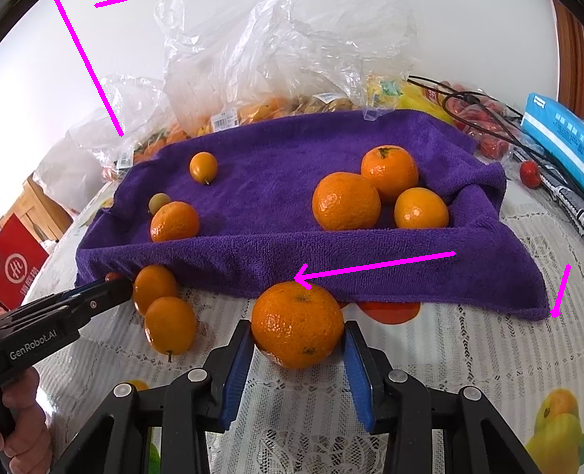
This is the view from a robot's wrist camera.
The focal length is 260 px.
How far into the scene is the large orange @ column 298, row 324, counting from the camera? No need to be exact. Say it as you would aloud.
ninety-seven millimetres

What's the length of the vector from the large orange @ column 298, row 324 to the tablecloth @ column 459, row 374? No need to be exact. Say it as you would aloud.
eighty-four millimetres

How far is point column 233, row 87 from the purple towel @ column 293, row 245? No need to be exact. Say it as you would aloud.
two hundred ninety-three millimetres

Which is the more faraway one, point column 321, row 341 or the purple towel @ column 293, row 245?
the purple towel @ column 293, row 245

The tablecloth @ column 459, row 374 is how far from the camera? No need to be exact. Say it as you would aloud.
ninety-one millimetres

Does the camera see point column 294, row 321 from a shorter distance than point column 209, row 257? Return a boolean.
true

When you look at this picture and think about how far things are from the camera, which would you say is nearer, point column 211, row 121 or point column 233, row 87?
point column 233, row 87

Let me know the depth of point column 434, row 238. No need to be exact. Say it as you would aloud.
one hundred eight millimetres

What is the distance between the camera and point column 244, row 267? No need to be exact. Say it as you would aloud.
one hundred forty-one millimetres

